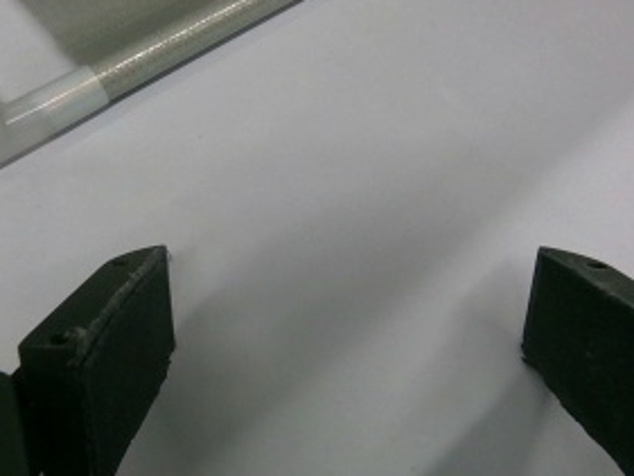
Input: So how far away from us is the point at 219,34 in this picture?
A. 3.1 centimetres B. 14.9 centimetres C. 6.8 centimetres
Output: B
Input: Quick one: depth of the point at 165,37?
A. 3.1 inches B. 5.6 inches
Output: B
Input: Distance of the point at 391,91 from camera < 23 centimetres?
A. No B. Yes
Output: B
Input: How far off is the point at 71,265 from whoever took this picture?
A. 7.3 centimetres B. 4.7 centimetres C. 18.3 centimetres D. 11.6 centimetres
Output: D
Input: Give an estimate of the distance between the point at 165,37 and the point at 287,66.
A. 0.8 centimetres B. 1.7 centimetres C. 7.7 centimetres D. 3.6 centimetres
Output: D
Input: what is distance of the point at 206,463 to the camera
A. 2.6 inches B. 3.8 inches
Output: B
